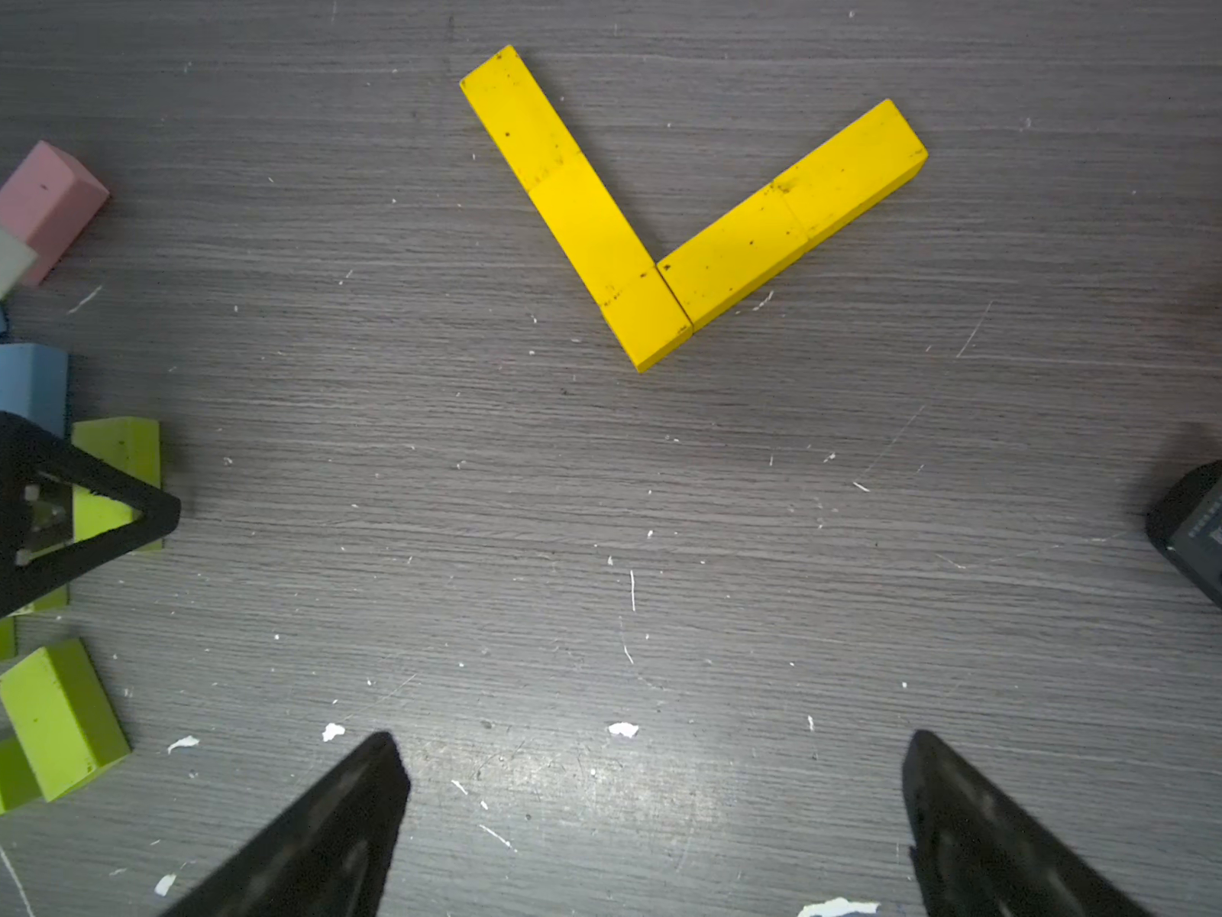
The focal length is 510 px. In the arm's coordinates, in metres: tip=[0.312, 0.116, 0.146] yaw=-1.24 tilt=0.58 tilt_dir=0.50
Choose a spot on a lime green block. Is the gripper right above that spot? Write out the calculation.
Lime green block: pixel (78, 727)
Where the gripper would land: (701, 619)
Error right in the picture ≈ -0.283 m
Error up in the picture ≈ -0.050 m
Picture right, in the arm's axes = (cos(yaw), sin(yaw)) = (cos(-1.24), sin(-1.24)) = (0.325, -0.946)
Picture up, in the arm's axes = (-sin(yaw), cos(yaw)) = (0.946, 0.325)
Move = error right · picture right + error up · picture up = -0.283 · (0.325, -0.946) + (-0.050) · (0.946, 0.325) = (-0.139, 0.251) m
Goal = tip + move = (0.312, 0.116) + (-0.139, 0.251) = (0.173, 0.367) m
Distance to move = √((-0.139)² + 0.251²) = 0.287 m
Lined up (within 0.02 m)? 0.287 ≥ 0.02, so no
